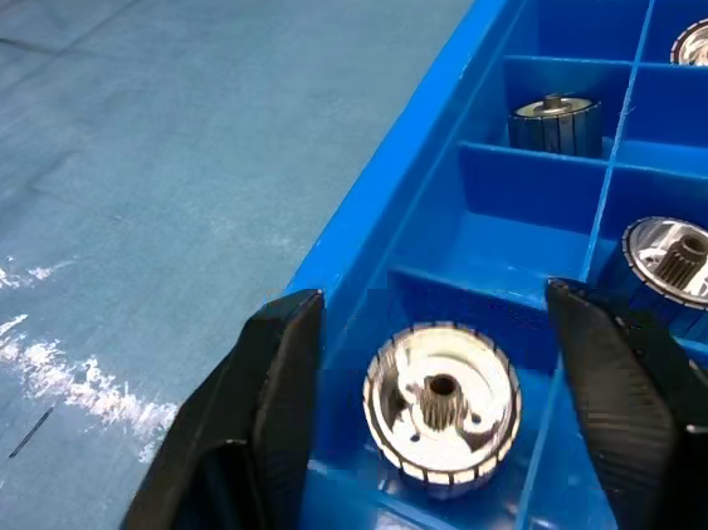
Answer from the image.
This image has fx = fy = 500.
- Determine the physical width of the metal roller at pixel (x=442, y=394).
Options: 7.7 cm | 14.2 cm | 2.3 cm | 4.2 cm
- 4.2 cm
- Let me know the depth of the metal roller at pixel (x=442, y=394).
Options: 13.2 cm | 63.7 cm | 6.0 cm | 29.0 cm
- 13.2 cm
